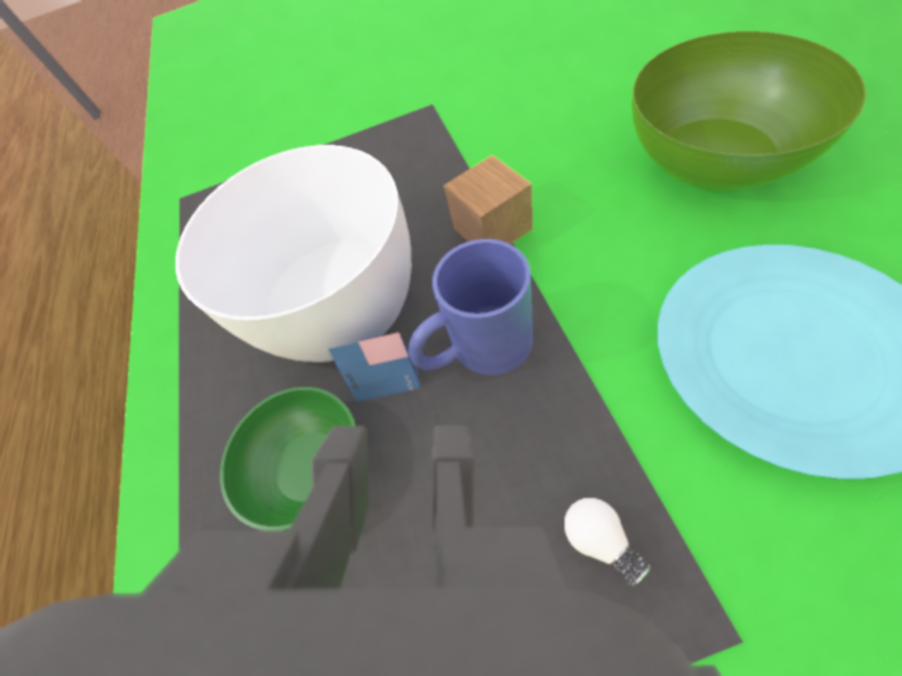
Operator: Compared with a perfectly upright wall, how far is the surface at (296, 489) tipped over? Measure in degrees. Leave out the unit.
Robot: 90
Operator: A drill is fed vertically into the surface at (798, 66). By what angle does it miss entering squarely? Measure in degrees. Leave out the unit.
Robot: 74
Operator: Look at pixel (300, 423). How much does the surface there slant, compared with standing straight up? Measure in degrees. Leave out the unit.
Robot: 52
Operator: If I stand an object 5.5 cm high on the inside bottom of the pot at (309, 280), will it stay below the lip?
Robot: Yep
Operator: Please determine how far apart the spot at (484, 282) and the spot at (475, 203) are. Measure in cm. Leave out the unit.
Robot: 7.7
